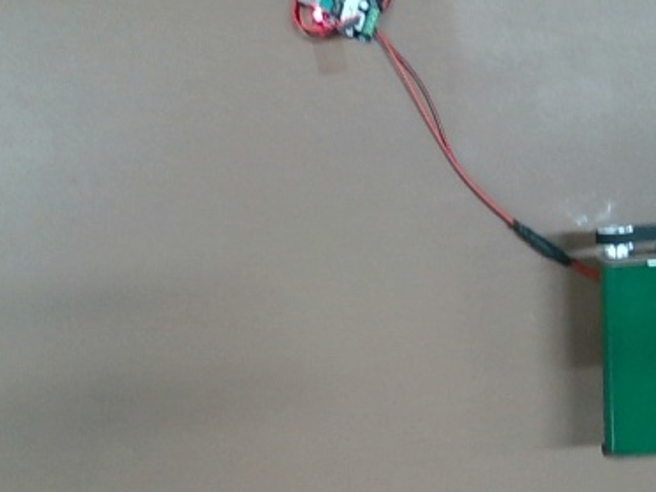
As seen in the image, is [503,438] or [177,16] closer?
[177,16]

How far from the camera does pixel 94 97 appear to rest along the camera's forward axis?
563 mm

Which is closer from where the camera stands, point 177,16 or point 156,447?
point 177,16

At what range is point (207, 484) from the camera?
604mm

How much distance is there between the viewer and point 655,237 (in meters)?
0.507

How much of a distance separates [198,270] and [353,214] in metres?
0.140

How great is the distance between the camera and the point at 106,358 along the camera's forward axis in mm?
592

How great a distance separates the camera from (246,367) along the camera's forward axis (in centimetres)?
58.9

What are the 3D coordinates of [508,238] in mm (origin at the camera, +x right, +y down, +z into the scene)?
(150, -6, 569)

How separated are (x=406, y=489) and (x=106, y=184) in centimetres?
37.0

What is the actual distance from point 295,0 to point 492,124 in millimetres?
186

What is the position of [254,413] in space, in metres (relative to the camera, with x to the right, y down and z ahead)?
(-0.064, 0.147, 0.594)

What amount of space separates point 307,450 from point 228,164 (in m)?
0.257

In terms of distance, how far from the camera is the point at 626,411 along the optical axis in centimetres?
51.5

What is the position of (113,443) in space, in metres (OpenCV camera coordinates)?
(-0.191, 0.176, 0.601)

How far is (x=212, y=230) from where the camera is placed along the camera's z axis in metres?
0.575

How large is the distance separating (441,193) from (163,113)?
0.238m

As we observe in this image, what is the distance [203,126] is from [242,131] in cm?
3.2

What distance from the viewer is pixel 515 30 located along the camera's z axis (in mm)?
548

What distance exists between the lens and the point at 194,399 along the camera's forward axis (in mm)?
594
